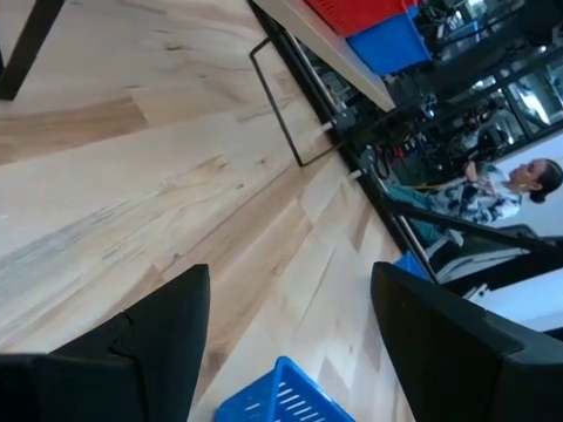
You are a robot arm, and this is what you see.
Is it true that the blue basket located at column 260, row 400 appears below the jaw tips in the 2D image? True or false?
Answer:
True.
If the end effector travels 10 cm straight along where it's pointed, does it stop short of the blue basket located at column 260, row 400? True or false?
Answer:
False.
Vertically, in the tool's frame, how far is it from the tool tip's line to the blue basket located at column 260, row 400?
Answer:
11.5 cm down.
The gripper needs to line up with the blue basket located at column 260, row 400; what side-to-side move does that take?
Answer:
0.8 cm to the left.
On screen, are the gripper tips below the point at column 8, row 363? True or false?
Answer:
False.
